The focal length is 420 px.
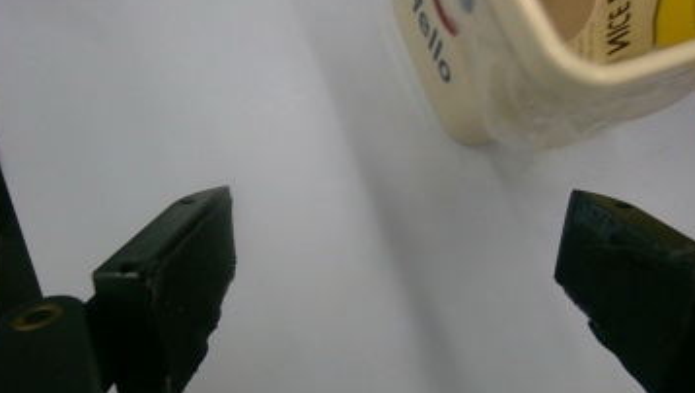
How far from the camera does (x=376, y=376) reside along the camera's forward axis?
0.284m

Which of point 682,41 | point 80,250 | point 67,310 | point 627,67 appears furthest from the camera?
point 80,250

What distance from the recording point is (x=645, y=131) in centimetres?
32.1

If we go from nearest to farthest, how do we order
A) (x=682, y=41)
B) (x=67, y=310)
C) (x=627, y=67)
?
(x=67, y=310) → (x=627, y=67) → (x=682, y=41)

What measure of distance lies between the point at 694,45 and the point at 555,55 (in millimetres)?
59

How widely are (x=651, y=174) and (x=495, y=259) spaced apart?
0.466 ft

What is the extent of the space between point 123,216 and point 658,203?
15.21 inches

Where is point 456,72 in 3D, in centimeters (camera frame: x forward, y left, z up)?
(24.6, -6.4, 7.2)

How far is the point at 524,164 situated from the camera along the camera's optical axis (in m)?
0.310

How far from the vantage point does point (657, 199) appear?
0.316 metres

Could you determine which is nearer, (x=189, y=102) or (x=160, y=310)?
(x=160, y=310)

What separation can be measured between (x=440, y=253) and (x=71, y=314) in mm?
259

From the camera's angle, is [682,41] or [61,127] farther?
[61,127]

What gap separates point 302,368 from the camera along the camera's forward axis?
0.281 meters

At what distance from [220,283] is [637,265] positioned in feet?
0.255

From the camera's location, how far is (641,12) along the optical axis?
265 mm

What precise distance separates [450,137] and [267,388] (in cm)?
21.2

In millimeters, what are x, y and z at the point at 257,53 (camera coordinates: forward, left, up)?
(302, 64, 102)

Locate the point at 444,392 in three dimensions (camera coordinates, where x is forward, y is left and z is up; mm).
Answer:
(287, -66, -133)

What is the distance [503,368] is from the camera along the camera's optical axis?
0.292m

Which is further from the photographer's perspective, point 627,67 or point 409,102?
point 409,102

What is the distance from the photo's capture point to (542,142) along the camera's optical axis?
0.225 meters

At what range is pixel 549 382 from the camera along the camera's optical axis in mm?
293
